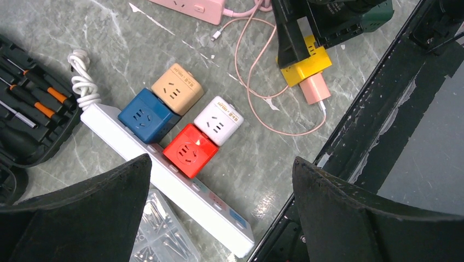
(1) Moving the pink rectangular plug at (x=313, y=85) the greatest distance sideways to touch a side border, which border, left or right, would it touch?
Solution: Left
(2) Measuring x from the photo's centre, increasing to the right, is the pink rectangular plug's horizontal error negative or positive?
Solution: Positive
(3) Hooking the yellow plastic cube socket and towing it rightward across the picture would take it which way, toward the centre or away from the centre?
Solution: Away from the centre
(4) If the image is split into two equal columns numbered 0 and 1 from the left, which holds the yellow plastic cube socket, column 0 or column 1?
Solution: Column 1
